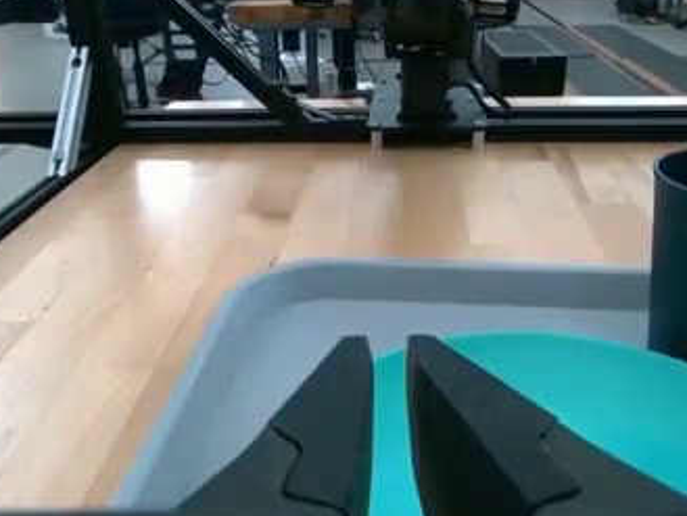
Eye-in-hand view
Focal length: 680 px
How far off is the spot at pixel (117, 397) from whoever took this picture? A rough figure will do.

Somewhere near 14 inches.

please estimate depth for the spot at pixel (63, 397)
A rough figure will do.

Depth: 14 inches.

Estimate depth: the spot at pixel (324, 297). A rough figure will do.

That's 17 inches.

Need depth of the spot at pixel (55, 308) from the camera. A rough figure will do.

17 inches.

By what amount is the spot at pixel (34, 258) deeper than the spot at pixel (182, 450)? A rough figure will do.

About 8 inches.

If I'm looking through this camera, how far away is the spot at pixel (226, 347)? A rough figure will do.

15 inches.

